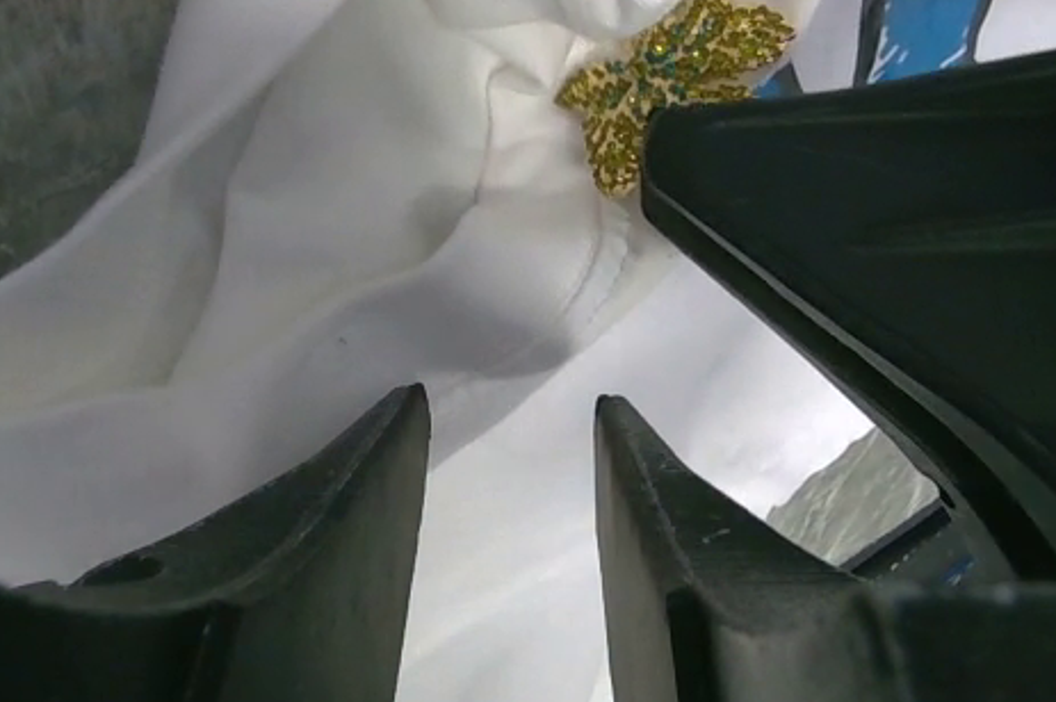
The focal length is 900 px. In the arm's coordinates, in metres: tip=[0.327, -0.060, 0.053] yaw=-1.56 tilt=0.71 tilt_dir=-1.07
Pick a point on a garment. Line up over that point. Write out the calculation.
Garment: at (356, 213)
Going straight down, the gripper lands at: (403, 313)
Offset right in the image: about -0.005 m
Offset up in the image: about 0.021 m
Image right, in the arm's axes = (cos(yaw), sin(yaw)) = (cos(-1.56), sin(-1.56)) = (0.011, -1.000)
Image up, in the arm's axes = (-sin(yaw), cos(yaw)) = (1.000, 0.011)
Move = offset right * image right + offset up * image up = -0.005 * (0.011, -1.000) + 0.021 * (1.000, 0.011) = (0.021, 0.005) m
Goal = tip + move = (0.327, -0.060) + (0.021, 0.005) = (0.348, -0.055) m
Length of the move = sqrt(0.021^2 + 0.005^2) = 0.022 m
Lined up before the move (within 0.02 m)? 0.022 >= 0.02, so no
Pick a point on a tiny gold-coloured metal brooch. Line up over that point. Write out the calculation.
Tiny gold-coloured metal brooch: at (696, 58)
Going straight down, the gripper lands at: (403, 313)
Offset right in the image: about 0.050 m
Offset up in the image: about 0.047 m
Image right, in the arm's axes = (cos(yaw), sin(yaw)) = (cos(-1.56), sin(-1.56)) = (0.011, -1.000)
Image up, in the arm's axes = (-sin(yaw), cos(yaw)) = (1.000, 0.011)
Move = offset right * image right + offset up * image up = 0.050 * (0.011, -1.000) + 0.047 * (1.000, 0.011) = (0.048, -0.049) m
Goal = tip + move = (0.327, -0.060) + (0.048, -0.049) = (0.375, -0.109) m
Length of the move = sqrt(0.048^2 + (-0.049)^2) = 0.069 m
Lined up before the move (within 0.02 m)? 0.069 >= 0.02, so no
